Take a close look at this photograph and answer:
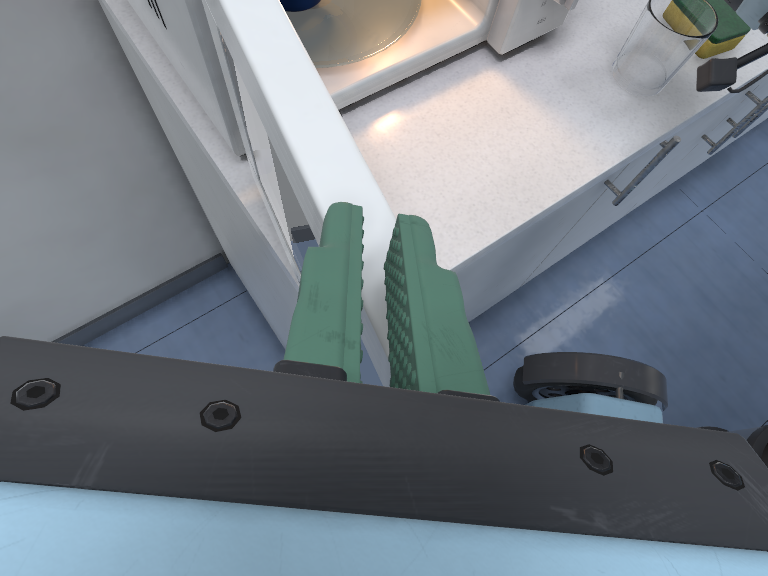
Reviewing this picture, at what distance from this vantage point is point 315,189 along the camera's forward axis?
0.200 metres

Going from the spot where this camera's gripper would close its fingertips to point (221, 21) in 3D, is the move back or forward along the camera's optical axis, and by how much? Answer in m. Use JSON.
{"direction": "forward", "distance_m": 0.109}

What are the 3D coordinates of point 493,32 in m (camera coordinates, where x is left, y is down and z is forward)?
(-0.134, -0.314, 0.584)

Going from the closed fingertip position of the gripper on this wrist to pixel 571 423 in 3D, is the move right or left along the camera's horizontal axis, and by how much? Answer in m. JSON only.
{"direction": "right", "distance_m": 0.031}

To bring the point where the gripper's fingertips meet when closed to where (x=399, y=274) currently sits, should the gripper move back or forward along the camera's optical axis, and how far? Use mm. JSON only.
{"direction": "back", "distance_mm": 28}

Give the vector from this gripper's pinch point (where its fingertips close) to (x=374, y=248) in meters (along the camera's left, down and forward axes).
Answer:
(0.001, 0.001, 0.039)

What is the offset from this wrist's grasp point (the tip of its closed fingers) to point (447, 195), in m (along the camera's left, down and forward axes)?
(-0.073, -0.086, 0.373)

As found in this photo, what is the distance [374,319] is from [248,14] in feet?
0.558

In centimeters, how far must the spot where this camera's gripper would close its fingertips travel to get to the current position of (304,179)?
6.7

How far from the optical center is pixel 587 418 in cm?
7.2

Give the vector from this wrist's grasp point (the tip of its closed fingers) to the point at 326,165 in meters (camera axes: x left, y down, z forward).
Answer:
(0.022, -0.036, 0.053)

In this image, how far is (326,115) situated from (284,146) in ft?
0.078

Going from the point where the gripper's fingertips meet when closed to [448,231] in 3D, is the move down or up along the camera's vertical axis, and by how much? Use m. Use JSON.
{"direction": "up", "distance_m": 0.044}

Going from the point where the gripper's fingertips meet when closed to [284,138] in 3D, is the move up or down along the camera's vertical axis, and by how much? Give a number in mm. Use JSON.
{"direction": "up", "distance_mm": 50}

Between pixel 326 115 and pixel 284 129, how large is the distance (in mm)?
20

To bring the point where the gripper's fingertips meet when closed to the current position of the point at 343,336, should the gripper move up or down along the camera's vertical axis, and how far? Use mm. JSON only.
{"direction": "down", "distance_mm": 26}

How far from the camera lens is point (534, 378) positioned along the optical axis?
1.116 m

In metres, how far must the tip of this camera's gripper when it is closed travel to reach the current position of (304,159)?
0.073

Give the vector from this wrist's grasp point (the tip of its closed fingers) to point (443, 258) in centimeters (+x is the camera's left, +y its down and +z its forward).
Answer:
(-6.5, -1.4, 34.3)

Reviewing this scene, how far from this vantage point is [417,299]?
111 mm
